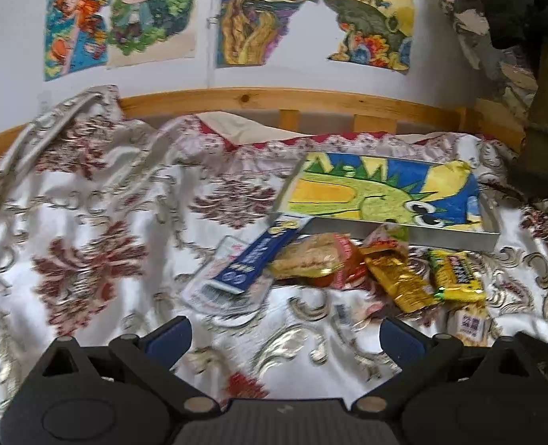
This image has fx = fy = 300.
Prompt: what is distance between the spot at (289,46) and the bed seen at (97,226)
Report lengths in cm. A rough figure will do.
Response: About 61 centimeters

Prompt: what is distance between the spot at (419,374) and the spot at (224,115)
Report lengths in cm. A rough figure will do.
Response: About 68 centimeters

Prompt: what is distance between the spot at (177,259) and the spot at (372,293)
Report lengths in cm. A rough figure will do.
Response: About 24 centimeters

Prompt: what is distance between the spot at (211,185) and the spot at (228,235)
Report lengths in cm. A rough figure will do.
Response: About 21 centimeters

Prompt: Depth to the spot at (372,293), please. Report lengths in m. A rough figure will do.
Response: About 0.30 meters

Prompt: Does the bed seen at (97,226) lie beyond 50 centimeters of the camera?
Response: No

